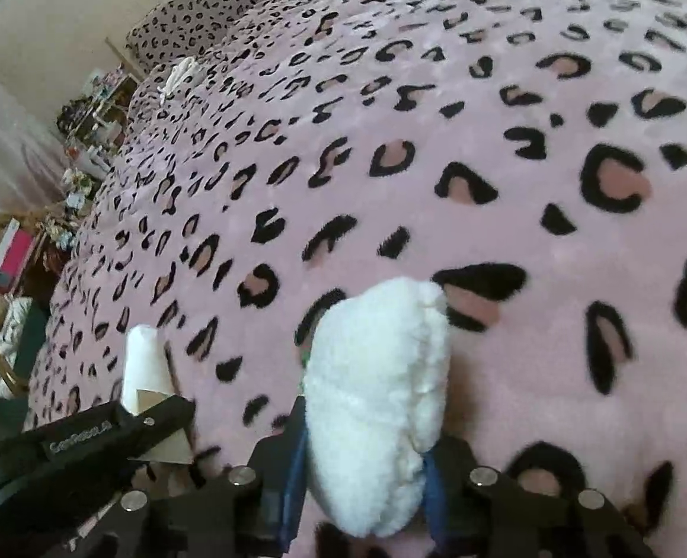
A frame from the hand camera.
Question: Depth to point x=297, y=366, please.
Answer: about 16.8 cm

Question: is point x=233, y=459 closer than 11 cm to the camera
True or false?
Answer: false

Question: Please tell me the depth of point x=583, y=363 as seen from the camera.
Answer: about 10.4 cm

